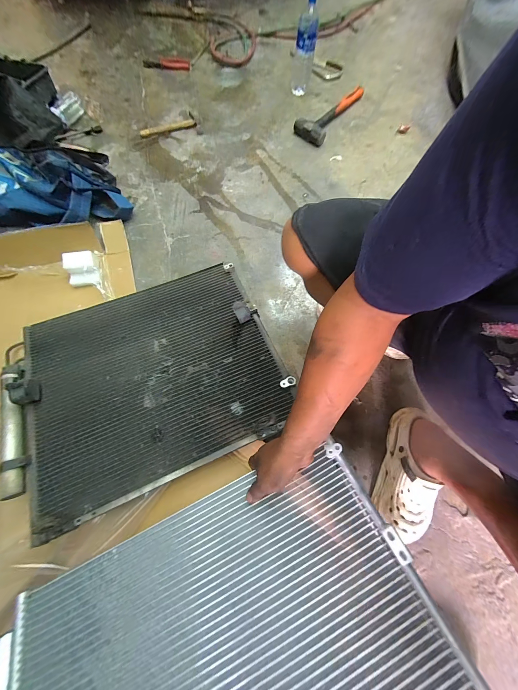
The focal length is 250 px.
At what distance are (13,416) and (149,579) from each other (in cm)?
47.7

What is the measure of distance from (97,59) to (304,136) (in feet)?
3.226

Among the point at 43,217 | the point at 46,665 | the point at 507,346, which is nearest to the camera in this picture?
the point at 507,346

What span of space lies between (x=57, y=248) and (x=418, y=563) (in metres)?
1.265

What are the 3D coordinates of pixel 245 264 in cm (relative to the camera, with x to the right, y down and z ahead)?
(-4.5, -26.2, 81.1)

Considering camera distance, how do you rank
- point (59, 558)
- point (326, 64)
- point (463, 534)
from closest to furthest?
point (59, 558) < point (463, 534) < point (326, 64)

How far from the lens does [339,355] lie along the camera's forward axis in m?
0.314

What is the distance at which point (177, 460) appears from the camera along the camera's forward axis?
543 mm

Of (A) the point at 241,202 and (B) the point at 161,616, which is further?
(A) the point at 241,202

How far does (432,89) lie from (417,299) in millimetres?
1484

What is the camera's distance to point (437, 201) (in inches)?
7.31

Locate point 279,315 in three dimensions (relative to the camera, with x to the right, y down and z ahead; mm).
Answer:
(62, -90, 758)

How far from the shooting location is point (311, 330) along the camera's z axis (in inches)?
29.39

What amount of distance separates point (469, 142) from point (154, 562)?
0.657 metres

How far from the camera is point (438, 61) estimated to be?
116.7 cm

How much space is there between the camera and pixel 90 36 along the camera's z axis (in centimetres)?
106.3

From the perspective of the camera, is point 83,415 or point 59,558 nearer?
point 59,558

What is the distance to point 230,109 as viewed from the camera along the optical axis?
1.006 m

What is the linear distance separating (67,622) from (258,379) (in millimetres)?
532

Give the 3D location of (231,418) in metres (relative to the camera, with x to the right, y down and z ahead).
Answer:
(-0.066, 0.175, 0.589)

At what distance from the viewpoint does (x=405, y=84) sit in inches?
42.52

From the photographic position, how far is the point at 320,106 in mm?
1061

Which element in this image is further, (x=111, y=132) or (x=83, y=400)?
(x=111, y=132)
